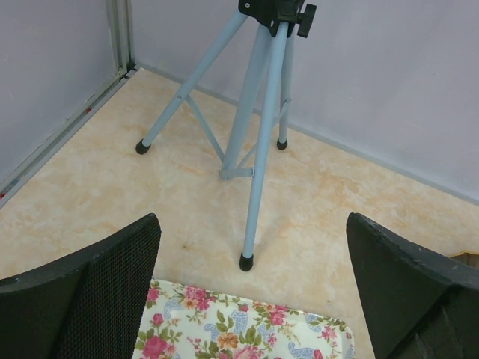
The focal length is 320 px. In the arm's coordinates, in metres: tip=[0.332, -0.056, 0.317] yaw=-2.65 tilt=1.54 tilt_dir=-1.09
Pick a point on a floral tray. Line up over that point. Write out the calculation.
Floral tray: pixel (202, 324)
Going straight down, the gripper lands at: (188, 349)
Gap right in the picture ≈ 0.013 m
Gap up in the picture ≈ 0.027 m
Picture right, in the arm's axes = (cos(yaw), sin(yaw)) = (cos(-2.65), sin(-2.65)) = (-0.882, -0.472)
Picture up, in the arm's axes = (-sin(yaw), cos(yaw)) = (0.472, -0.882)
Move = gap right × picture right + gap up × picture up = 0.013 × (-0.882, -0.472) + 0.027 × (0.472, -0.882) = (0.001, -0.030) m
Target = tip + move = (0.332, -0.056) + (0.001, -0.030) = (0.333, -0.086) m
Length of the move = √(0.001² + (-0.030)²) = 0.030 m
Lined up before moving (within 0.02 m)? 0.030 ≥ 0.02, so no
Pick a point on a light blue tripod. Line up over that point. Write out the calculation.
Light blue tripod: pixel (275, 48)
Going straight down, the gripper lands at: (188, 349)
Gap right in the picture ≈ 0.026 m
Gap up in the picture ≈ 0.198 m
Picture right, in the arm's axes = (cos(yaw), sin(yaw)) = (cos(-2.65), sin(-2.65)) = (-0.882, -0.472)
Picture up, in the arm's axes = (-sin(yaw), cos(yaw)) = (0.472, -0.882)
Move = gap right × picture right + gap up × picture up = 0.026 × (-0.882, -0.472) + 0.198 × (0.472, -0.882) = (0.071, -0.187) m
Target = tip + move = (0.332, -0.056) + (0.071, -0.187) = (0.403, -0.243) m
Length of the move = √(0.071² + (-0.187)²) = 0.200 m
Lined up before moving (within 0.02 m)? 0.200 ≥ 0.02, so no
